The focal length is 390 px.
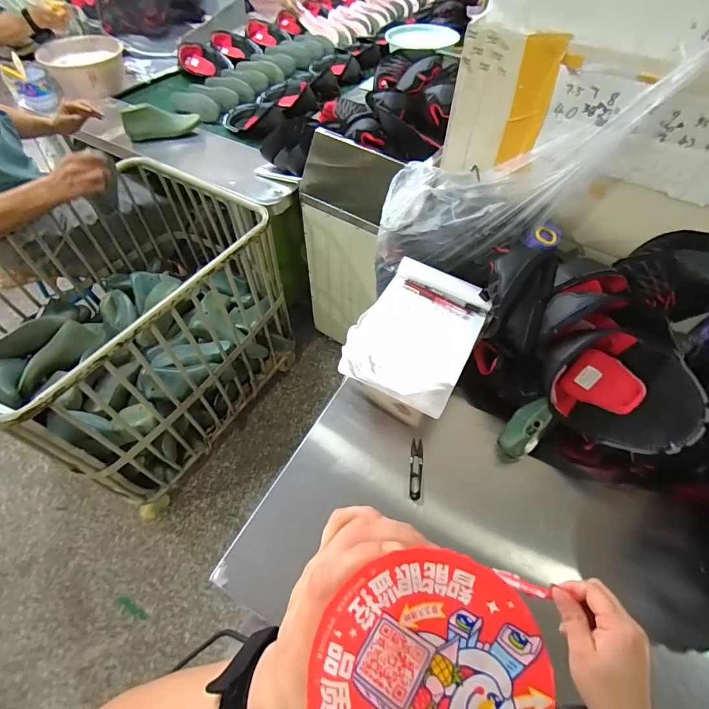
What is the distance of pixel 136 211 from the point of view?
1.318 meters

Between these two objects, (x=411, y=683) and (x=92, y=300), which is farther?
(x=92, y=300)

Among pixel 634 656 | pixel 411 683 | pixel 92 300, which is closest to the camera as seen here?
pixel 411 683

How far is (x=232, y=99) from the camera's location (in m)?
1.448

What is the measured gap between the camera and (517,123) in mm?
670

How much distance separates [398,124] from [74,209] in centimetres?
100.2

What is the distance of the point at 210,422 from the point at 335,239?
72.4 cm

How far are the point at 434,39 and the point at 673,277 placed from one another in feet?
5.408

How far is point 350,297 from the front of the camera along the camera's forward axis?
56.75 inches

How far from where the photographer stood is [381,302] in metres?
0.734

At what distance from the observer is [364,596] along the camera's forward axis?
15.3 cm

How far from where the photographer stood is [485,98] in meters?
0.665

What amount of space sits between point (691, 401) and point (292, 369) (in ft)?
4.423

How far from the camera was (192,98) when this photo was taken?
1408 millimetres

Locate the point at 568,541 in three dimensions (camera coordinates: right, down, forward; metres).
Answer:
(0.334, 0.292, 0.602)

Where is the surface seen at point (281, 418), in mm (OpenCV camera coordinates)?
(-293, 255, 1545)

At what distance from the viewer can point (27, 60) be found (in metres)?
1.438

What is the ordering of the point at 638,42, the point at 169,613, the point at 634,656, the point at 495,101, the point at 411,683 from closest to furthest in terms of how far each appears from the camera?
the point at 411,683
the point at 634,656
the point at 638,42
the point at 495,101
the point at 169,613

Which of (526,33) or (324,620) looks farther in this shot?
(526,33)

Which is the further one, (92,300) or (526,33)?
(92,300)

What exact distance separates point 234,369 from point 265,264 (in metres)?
0.346

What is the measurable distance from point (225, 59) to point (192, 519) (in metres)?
1.925

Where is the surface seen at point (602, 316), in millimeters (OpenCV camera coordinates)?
(397, -61, 619)
